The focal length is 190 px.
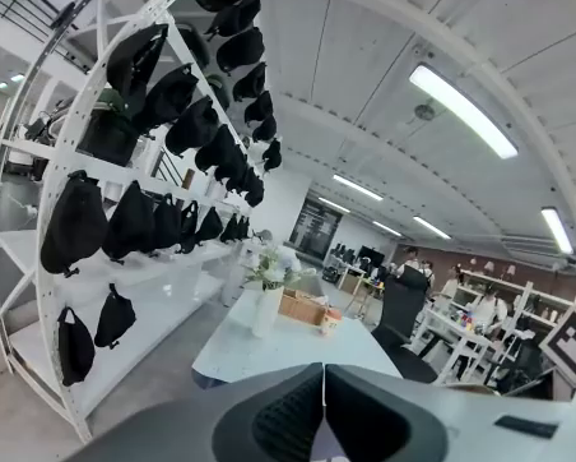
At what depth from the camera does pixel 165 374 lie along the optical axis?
0.90m

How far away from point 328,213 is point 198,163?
466.0cm

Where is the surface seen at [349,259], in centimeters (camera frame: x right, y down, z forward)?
(164.5, 74.4, 492.9)

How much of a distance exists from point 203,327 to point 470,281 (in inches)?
214.23

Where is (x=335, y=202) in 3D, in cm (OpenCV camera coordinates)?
(131.7, -83.2, 535.3)

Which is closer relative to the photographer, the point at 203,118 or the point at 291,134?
the point at 203,118

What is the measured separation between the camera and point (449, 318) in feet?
6.19

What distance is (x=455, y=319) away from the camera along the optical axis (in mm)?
1842

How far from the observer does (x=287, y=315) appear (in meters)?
0.86

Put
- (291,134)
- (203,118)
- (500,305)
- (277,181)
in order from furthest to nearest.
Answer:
(277,181)
(291,134)
(500,305)
(203,118)

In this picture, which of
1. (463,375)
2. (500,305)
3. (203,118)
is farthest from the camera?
(500,305)

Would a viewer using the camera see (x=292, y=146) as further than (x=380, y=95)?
Yes

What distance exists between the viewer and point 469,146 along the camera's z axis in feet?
5.87

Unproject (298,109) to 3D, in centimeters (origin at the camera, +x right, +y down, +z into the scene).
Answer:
(11.6, -193.5, 291.8)

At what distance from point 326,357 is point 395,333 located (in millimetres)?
735

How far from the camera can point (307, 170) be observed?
5.41 m

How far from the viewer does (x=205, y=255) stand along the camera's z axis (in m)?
1.43

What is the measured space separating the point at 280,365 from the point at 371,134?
3336 millimetres

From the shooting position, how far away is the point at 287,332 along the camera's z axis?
70.5 cm

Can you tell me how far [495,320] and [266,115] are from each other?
3.75 metres

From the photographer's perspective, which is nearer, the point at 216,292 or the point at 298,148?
the point at 216,292

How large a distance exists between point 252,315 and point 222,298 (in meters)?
1.65

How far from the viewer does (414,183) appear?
11.230 ft
